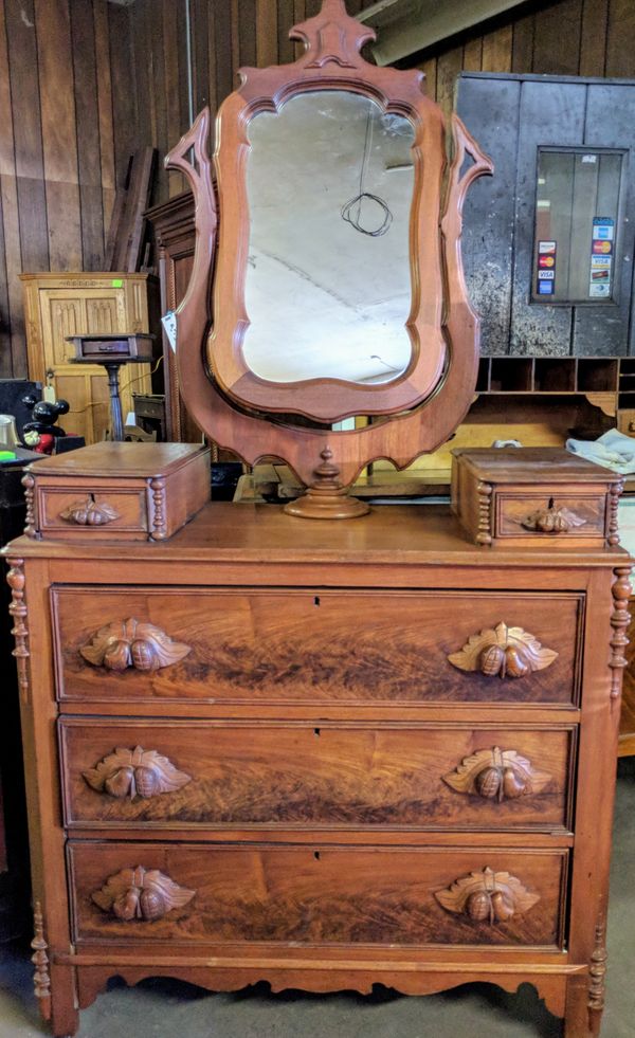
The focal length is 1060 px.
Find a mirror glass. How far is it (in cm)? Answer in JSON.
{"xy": [329, 240], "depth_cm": 205.2}
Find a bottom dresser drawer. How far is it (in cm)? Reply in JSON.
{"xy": [318, 896], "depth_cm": 186.6}
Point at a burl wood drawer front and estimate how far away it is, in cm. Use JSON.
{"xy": [314, 647], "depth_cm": 178.8}
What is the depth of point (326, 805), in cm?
183.6
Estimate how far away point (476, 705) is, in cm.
179.4
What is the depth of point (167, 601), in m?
1.782
